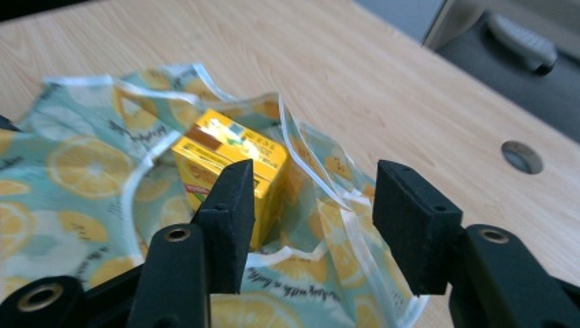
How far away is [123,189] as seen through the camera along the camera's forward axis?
0.26 m

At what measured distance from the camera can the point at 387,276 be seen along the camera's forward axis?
0.788ft

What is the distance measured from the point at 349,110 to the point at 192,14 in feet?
0.92

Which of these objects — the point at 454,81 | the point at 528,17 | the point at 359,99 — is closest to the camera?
the point at 359,99

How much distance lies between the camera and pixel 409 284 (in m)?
0.08

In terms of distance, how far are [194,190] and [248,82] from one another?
0.20 m

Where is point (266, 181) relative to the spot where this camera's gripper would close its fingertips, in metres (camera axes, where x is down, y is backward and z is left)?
(0.003, -0.059, 0.022)

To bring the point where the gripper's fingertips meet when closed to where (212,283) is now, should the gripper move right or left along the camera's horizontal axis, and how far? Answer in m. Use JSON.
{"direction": "left", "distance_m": 0.028}

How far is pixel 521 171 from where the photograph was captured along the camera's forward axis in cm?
34.1

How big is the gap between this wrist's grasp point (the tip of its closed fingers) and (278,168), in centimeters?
6.6

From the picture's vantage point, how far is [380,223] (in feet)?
0.32

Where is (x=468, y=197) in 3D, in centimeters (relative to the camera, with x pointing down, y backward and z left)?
(3.6, -31.2, -18.9)

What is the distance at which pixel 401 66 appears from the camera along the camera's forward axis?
42.8 cm

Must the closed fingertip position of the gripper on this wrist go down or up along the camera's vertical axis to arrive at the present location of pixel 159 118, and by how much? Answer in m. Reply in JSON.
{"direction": "up", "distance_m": 0.051}

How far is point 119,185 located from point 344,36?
0.37 metres

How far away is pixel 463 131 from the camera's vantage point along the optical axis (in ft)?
1.20

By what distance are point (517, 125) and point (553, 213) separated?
5.08 inches

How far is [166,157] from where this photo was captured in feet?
0.91

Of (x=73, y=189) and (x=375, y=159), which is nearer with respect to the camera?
(x=73, y=189)

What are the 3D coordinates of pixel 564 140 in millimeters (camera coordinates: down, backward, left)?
(-30, -379, -353)

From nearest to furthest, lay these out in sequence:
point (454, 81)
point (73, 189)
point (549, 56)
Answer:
1. point (73, 189)
2. point (454, 81)
3. point (549, 56)

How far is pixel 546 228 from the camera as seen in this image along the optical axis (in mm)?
300

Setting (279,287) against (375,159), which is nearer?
(279,287)

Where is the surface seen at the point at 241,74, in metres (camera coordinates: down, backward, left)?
(-0.113, -0.377, 0.061)

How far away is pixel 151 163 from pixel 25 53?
0.793 feet

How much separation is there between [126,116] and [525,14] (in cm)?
144.7

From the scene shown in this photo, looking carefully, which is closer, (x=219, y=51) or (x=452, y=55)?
(x=219, y=51)
